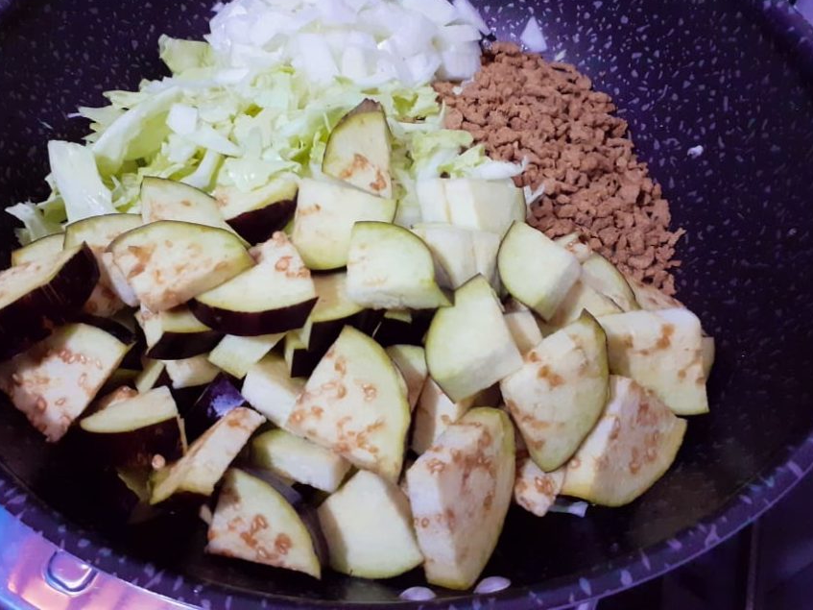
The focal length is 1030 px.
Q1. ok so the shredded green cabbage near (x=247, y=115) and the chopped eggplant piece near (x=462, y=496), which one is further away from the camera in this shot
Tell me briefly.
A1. The shredded green cabbage, by depth.

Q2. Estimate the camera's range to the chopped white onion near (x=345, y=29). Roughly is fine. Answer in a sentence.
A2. I'd say 36 cm.

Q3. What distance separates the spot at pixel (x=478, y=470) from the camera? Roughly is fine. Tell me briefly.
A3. 26 cm or so.

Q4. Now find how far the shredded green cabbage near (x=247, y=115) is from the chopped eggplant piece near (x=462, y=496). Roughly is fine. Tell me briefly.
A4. Approximately 15 cm.

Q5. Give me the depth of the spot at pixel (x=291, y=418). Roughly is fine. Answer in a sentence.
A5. The camera is 27 cm from the spot at pixel (x=291, y=418).

